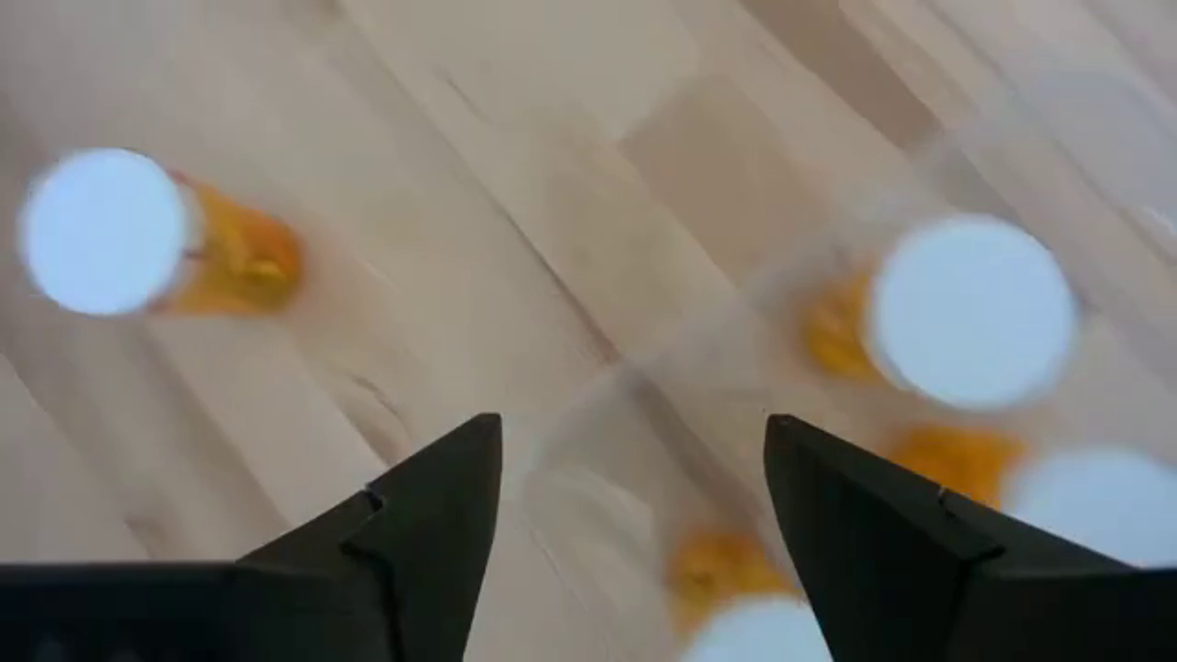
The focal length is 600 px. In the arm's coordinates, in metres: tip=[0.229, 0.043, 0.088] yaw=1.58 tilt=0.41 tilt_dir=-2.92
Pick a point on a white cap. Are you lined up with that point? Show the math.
White cap: pixel (103, 214)
Spot straight below the gripper: (640, 398)
Error right in the image ≈ -0.143 m
Error up in the image ≈ 0.051 m
Image right, in the arm's axes = (cos(yaw), sin(yaw)) = (cos(1.58), sin(1.58)) = (-0.009, 1.000)
Image up, in the arm's axes = (-sin(yaw), cos(yaw)) = (-1.000, -0.009)
Move = error right × image right + error up × image up = -0.143 × (-0.009, 1.000) + 0.051 × (-1.000, -0.009) = (-0.050, -0.143) m
New position = tip + move = (0.229, 0.043) + (-0.050, -0.143) = (0.179, -0.100) m
Length of the move = √((-0.050)² + (-0.143)²) = 0.151 m
Lined up (within 0.02 m)? 0.151 ≥ 0.02, so no
